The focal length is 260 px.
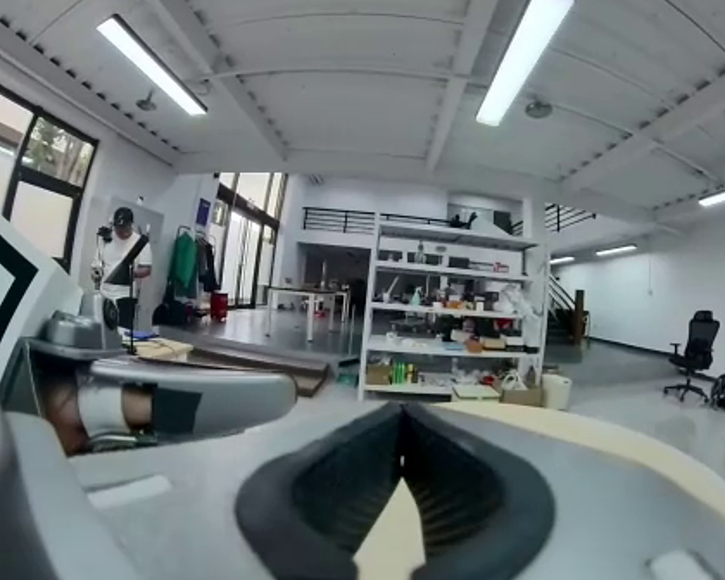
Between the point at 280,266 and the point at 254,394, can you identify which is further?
the point at 280,266

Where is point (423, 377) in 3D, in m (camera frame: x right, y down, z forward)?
(0.665, 0.986, 2.774)

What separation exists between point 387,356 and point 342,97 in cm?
267.8

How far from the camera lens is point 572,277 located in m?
4.953

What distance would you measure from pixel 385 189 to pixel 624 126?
447.6cm

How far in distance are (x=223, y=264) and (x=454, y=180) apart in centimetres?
493.4

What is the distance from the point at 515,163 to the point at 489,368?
8.658 ft

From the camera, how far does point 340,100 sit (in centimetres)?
214.5

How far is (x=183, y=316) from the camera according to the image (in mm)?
3801

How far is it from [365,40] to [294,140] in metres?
1.804

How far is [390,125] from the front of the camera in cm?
243.3

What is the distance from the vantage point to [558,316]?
186.19 inches

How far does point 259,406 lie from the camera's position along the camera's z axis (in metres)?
0.129

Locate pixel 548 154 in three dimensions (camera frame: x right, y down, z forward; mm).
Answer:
(2105, -1581, 2288)

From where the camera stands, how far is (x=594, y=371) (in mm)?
3022

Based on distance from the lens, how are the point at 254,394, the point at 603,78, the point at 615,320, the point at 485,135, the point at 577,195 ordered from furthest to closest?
the point at 615,320 → the point at 577,195 → the point at 485,135 → the point at 603,78 → the point at 254,394

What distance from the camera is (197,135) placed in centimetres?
289.3

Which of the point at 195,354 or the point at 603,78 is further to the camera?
the point at 195,354

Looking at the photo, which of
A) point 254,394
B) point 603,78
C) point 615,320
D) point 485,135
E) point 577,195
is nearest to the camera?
point 254,394

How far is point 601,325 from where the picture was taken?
167.69 inches

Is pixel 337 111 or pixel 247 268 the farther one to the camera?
pixel 247 268

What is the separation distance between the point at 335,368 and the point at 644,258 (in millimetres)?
5932

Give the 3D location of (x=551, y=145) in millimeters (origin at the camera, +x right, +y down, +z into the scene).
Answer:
(2018, -1586, 2113)
